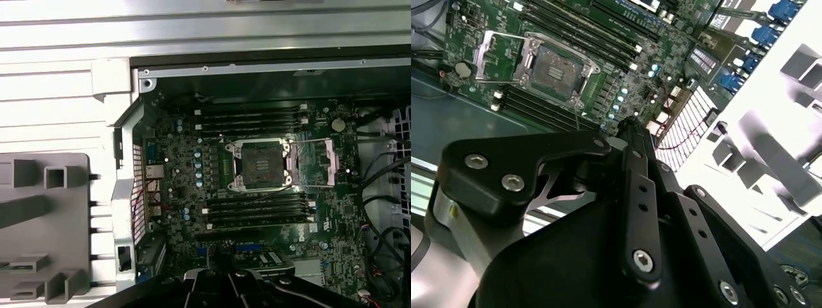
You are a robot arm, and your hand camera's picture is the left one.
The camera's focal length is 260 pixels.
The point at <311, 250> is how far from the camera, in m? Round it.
0.36 m
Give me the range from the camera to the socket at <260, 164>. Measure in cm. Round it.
36 cm
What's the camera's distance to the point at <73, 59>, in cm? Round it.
38 cm
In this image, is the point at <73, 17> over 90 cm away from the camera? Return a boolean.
false
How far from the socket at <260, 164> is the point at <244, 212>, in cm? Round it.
7 cm
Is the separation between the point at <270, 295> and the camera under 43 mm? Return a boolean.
false
